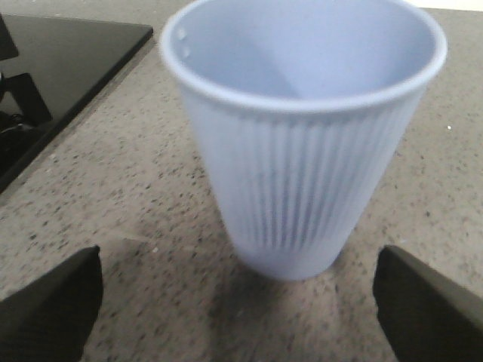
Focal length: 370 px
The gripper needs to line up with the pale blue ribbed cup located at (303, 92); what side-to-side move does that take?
Right by 2.6 cm.
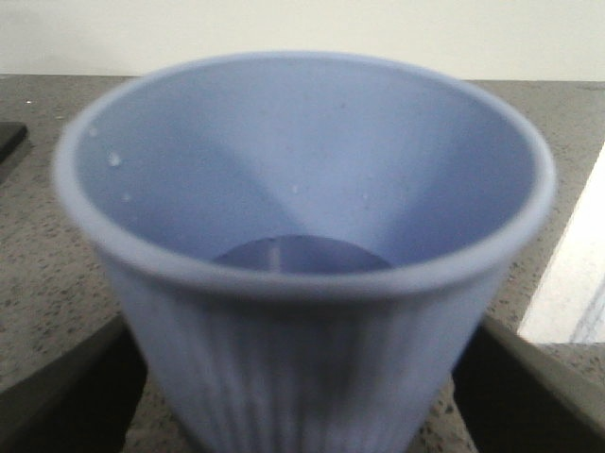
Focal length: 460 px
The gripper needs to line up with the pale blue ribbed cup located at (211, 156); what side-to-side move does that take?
Left by 2.4 cm.
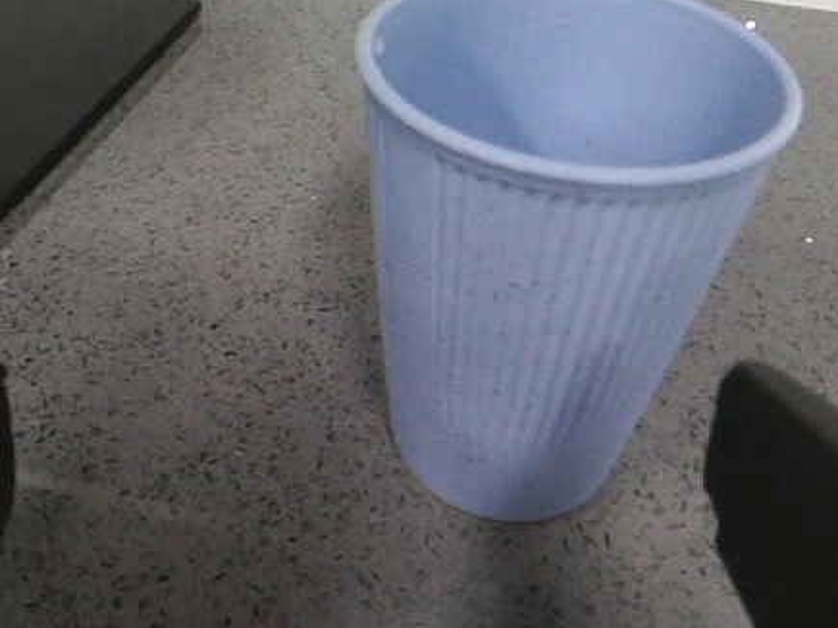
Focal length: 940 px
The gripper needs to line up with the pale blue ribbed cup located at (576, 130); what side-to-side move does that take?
Right by 4.8 cm.
